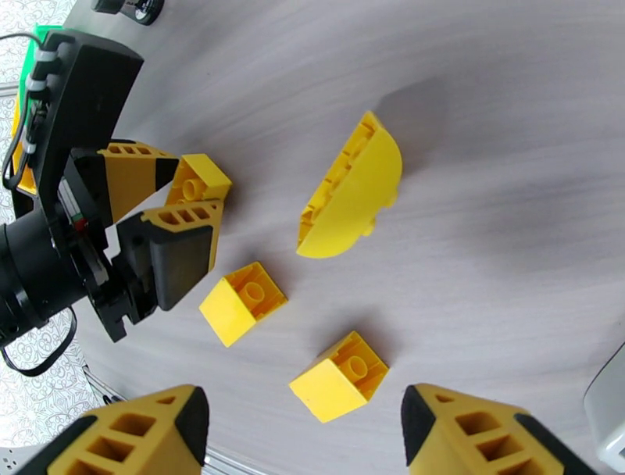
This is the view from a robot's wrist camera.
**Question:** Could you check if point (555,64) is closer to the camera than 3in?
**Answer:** no

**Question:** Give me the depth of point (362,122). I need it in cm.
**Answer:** 13.8cm

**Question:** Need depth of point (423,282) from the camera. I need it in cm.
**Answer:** 15.3cm

